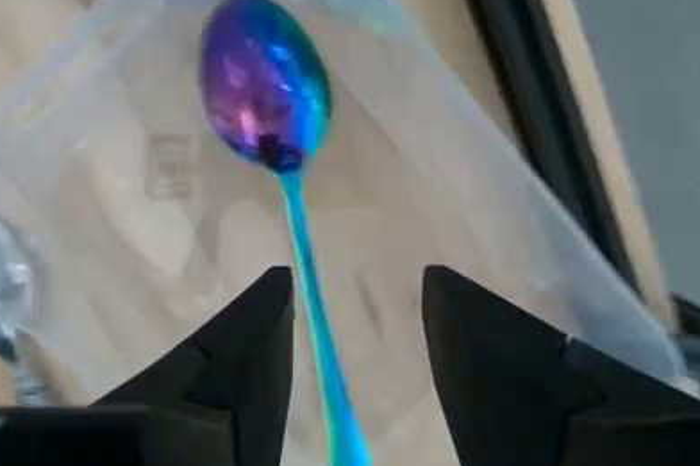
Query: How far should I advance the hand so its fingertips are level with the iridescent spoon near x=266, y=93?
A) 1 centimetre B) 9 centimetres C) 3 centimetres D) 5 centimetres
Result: B) 9 centimetres
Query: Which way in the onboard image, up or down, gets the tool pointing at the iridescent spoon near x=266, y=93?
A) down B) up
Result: B) up
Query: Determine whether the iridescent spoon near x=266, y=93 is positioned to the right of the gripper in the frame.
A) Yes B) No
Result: B) No
